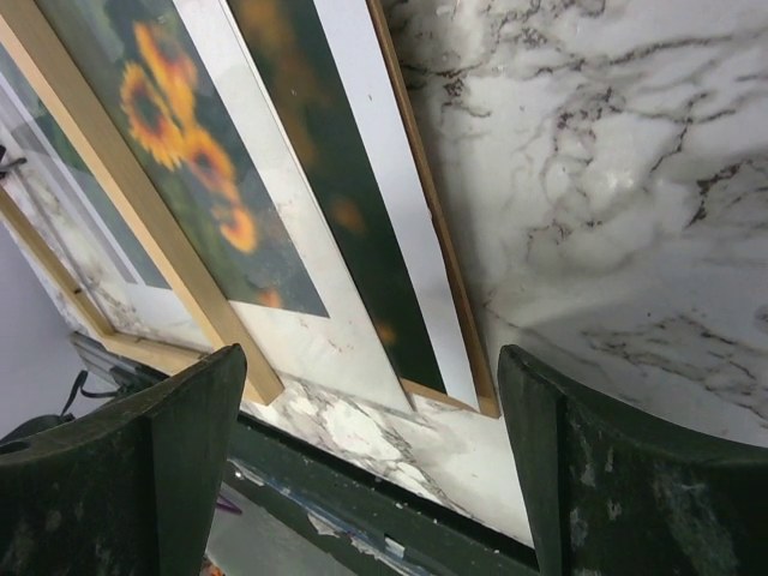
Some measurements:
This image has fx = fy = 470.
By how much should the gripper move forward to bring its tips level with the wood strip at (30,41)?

About 12.9 cm, forward only.

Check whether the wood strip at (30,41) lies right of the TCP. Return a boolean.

false

